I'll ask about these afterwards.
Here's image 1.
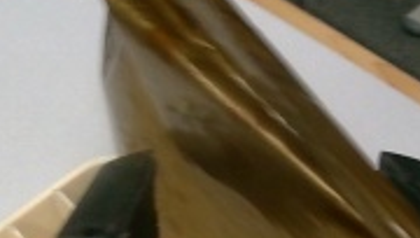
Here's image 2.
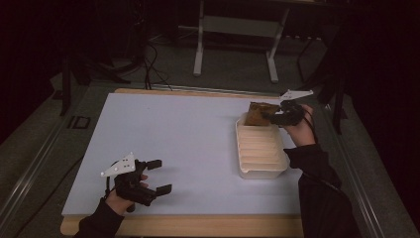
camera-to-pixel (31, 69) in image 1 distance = 12.3 inches
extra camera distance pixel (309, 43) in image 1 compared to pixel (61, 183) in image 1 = 5.4 inches
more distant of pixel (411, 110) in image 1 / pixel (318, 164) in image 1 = Pixel (411, 110) in image 1
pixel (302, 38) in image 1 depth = 13.4 inches
